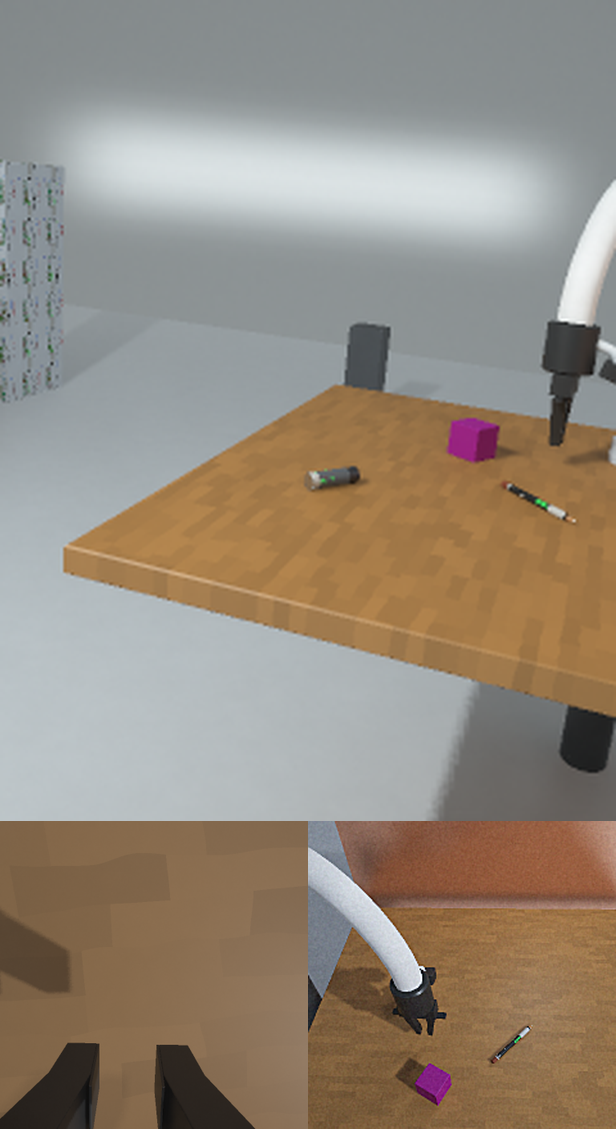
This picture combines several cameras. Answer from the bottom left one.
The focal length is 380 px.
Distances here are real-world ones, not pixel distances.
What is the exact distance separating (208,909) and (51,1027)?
2.78 inches

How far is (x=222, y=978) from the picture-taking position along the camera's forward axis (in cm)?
13.9

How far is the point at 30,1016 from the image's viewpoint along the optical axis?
0.135m

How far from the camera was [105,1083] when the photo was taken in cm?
14.5

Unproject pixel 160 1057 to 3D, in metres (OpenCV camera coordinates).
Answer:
(0.002, 0.022, 0.102)

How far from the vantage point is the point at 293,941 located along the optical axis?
0.138 m

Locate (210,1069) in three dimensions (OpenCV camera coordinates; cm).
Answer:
(2.2, 3.7, 14.9)

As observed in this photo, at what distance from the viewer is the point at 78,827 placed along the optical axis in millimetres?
120

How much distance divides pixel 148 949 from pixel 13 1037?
0.196 ft

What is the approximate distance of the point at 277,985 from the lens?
0.142 metres

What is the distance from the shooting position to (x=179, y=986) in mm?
138

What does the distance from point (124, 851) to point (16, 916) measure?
0.138 ft

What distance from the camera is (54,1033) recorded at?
0.138m

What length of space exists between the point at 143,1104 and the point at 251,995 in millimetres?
60

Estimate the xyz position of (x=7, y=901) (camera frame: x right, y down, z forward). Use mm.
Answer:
(-49, -24, 123)

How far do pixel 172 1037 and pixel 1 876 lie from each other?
0.083 m

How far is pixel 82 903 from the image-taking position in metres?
0.126
